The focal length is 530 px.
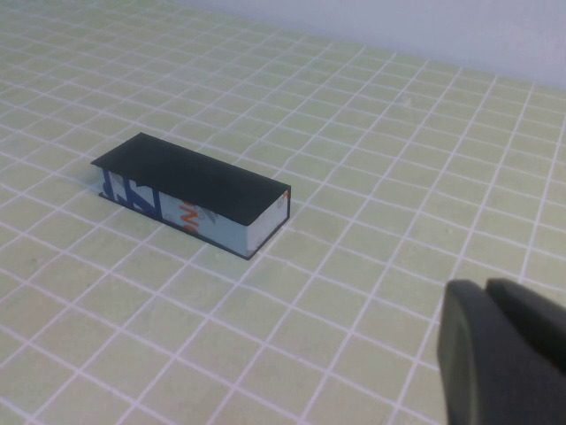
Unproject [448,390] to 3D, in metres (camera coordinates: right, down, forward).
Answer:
(0.034, 0.034, 0.110)

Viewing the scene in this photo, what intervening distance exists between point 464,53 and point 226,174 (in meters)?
0.455

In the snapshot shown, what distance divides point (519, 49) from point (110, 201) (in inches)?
21.94

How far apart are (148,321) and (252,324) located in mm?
78

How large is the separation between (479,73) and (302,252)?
0.444m

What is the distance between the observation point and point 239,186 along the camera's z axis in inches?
18.44

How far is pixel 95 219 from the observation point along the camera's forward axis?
0.501 m

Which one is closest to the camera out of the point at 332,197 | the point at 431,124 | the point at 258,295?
the point at 258,295

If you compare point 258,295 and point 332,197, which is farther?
point 332,197

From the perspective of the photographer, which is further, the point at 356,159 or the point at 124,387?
the point at 356,159

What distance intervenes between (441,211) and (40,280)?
0.360 m

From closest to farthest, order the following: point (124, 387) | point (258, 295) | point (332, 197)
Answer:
point (124, 387) → point (258, 295) → point (332, 197)

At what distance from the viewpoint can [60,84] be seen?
2.382 feet

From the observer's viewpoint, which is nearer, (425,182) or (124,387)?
(124,387)

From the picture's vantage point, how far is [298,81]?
731mm

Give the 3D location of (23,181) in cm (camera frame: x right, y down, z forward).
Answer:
(-26.2, -4.4, 55.1)

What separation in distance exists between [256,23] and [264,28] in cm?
3.5

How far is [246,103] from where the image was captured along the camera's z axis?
684 millimetres

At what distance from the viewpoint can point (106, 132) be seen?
0.628 metres

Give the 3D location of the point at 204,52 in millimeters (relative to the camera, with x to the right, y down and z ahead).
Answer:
(-115, -257, 809)

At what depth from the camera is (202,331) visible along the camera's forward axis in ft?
1.304

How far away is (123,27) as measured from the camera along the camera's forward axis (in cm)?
88.7

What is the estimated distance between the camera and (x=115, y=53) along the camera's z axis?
80.7cm
